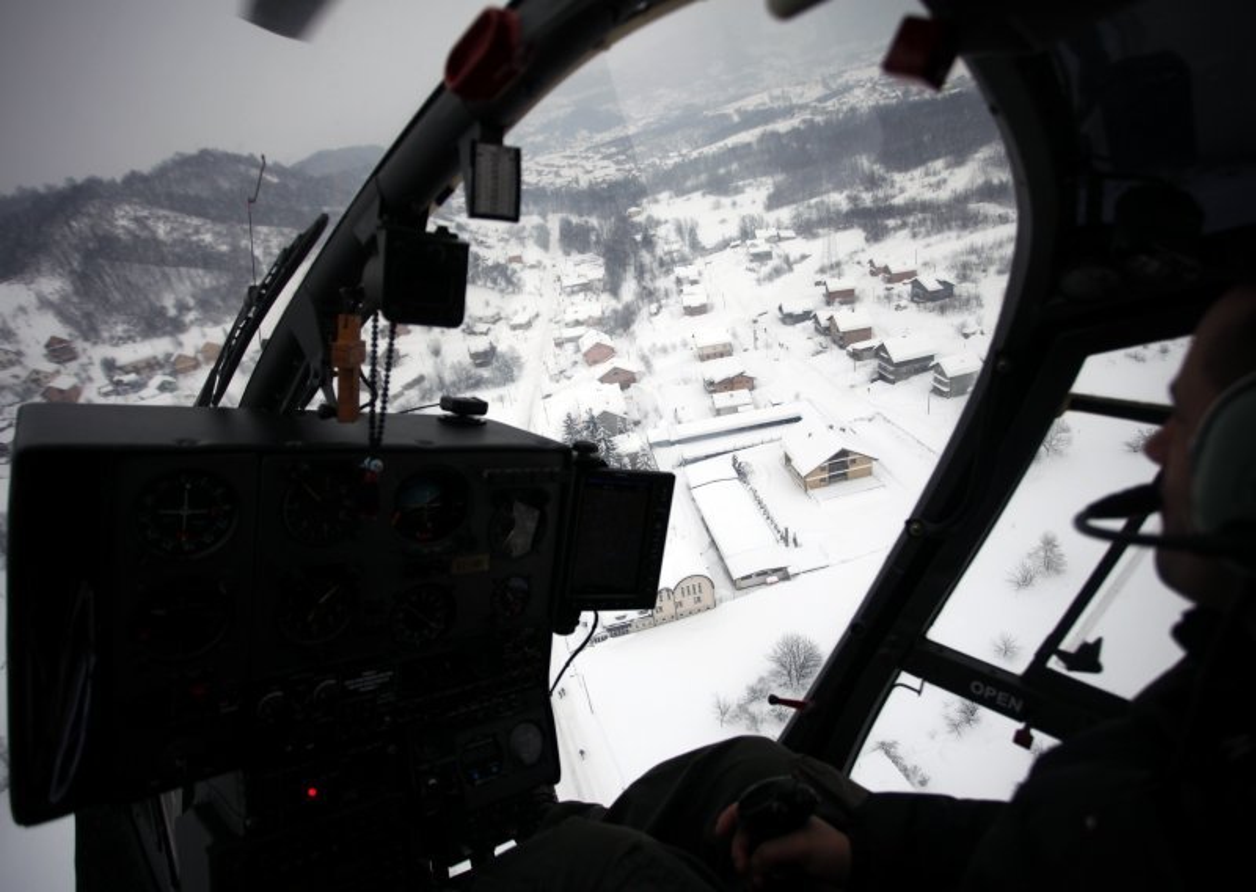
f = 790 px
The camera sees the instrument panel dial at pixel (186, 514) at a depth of 61.6 cm.
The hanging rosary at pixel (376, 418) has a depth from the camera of 71.0 cm.
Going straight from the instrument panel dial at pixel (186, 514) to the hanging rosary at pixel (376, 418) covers 16.9 cm.
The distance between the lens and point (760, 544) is 94.5 cm.
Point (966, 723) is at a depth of 75.1 cm.
